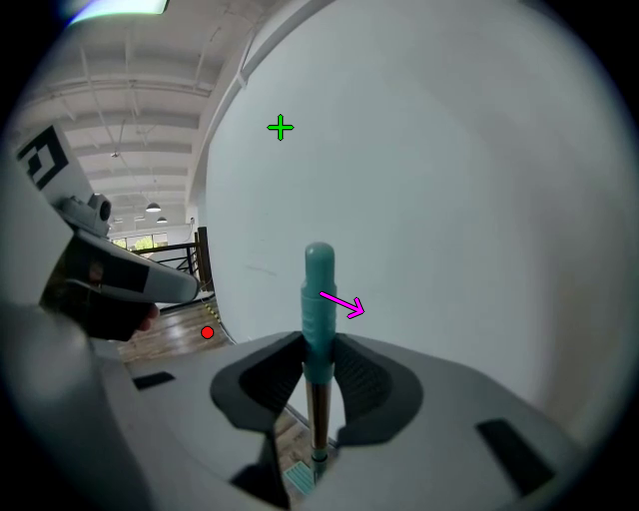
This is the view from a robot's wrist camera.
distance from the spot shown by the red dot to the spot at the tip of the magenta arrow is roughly 2404 millimetres
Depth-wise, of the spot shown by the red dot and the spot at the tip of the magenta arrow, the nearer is the spot at the tip of the magenta arrow.
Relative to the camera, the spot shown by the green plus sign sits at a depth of 401 millimetres.
